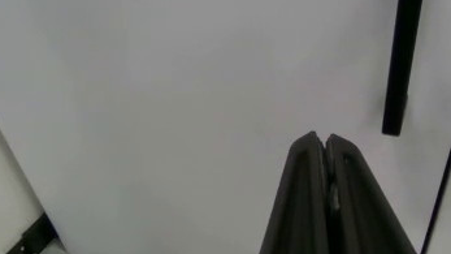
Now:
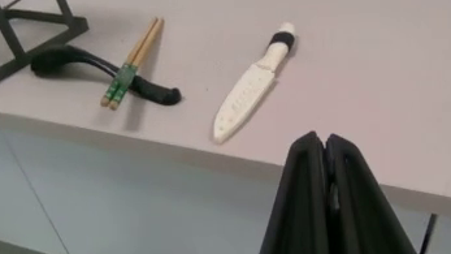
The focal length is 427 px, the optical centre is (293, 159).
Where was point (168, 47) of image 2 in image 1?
out of view
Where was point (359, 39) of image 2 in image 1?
out of view
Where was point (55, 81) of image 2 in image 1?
out of view
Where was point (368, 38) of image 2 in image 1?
out of view
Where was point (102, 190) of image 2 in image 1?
out of view
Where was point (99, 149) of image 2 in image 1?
out of view
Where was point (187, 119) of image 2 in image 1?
out of view
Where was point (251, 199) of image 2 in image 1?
out of view
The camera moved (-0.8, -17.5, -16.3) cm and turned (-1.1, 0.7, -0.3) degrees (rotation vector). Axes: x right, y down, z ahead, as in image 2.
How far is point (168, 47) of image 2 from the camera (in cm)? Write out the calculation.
In image 1: out of view, so can't triangulate
Depth by eye ~ 41.2 cm
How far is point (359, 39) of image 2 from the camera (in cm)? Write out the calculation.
In image 1: out of view, so can't triangulate
Depth by eye ~ 40.0 cm
